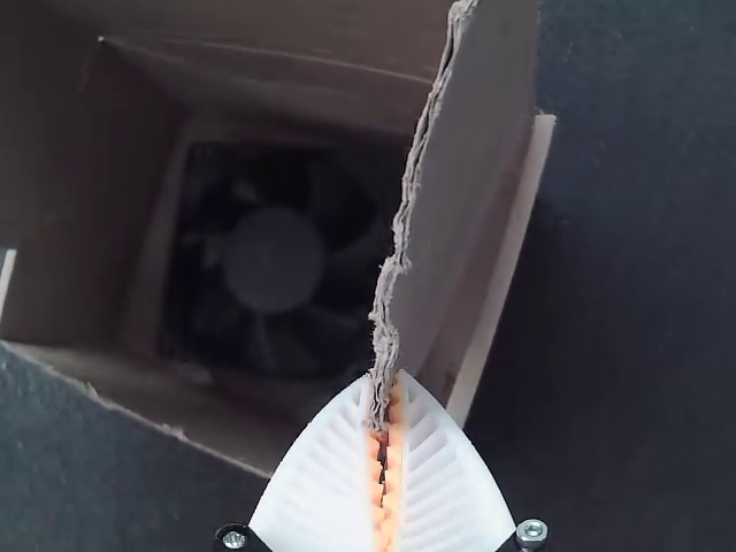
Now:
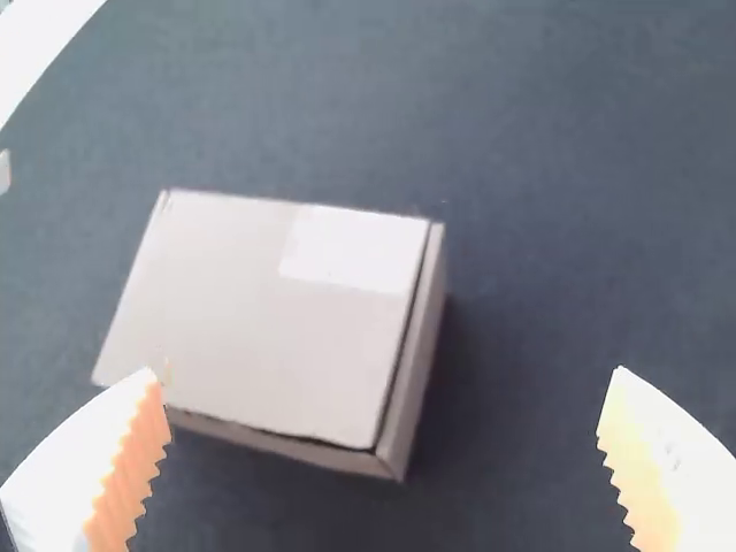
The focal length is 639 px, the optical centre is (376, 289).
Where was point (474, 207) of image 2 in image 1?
[590, 61]
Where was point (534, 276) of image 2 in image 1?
[670, 183]
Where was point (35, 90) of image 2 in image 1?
out of view
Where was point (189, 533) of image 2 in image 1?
[145, 507]
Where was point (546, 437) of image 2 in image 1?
[655, 437]
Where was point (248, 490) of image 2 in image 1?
[223, 461]
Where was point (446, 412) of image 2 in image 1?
[522, 381]
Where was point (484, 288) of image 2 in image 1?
[599, 189]
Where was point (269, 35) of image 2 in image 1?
out of view
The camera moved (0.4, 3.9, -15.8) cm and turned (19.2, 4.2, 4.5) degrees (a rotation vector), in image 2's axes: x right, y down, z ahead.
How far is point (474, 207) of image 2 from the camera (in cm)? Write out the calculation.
In image 1: (590, 61)
Lens distortion: too large to triangulate
Depth ≈ 44.4 cm
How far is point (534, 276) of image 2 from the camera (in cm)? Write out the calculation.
In image 1: (670, 183)
Lens distortion: too large to triangulate
Depth ≈ 41.7 cm
